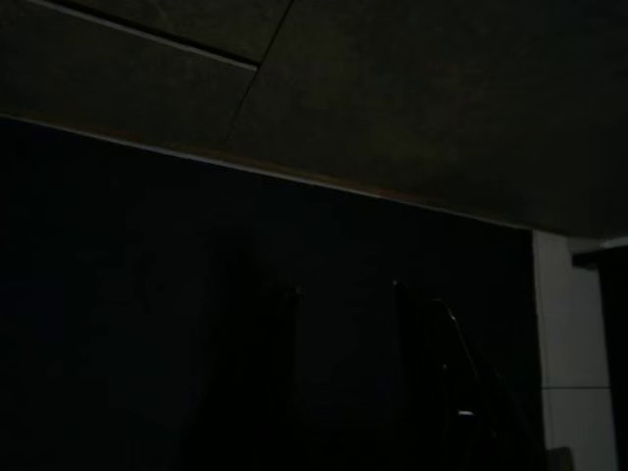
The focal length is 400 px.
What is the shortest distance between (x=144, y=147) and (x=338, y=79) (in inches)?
14.98

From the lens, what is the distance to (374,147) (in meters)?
0.620

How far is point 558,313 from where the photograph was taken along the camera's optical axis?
3.351ft

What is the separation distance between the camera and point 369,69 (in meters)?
0.450

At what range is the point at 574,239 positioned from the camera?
1036 mm

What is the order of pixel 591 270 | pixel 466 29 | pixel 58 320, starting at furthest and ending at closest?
pixel 591 270 > pixel 58 320 > pixel 466 29

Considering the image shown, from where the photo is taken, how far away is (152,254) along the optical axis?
64.9 cm

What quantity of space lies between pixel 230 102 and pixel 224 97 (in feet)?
0.036

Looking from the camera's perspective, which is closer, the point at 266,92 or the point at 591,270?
the point at 266,92

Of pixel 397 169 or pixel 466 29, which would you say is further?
pixel 397 169

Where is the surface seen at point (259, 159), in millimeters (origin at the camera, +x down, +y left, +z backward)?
(-127, 100, -693)

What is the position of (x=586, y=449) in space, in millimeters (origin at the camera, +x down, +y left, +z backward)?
(518, -639, -941)

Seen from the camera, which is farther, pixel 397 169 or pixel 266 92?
pixel 397 169

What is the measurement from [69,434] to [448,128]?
67.2 centimetres

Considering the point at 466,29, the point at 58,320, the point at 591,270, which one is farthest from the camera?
the point at 591,270

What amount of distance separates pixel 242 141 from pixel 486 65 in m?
0.361

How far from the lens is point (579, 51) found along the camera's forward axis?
0.406 m

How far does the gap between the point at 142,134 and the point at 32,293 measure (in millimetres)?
284

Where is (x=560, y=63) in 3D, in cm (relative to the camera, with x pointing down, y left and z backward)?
(-18.1, -26.0, -42.4)

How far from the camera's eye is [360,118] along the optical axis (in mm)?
546

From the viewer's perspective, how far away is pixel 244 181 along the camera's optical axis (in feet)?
2.456

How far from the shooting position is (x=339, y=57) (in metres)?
0.436

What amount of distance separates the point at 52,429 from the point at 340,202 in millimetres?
602
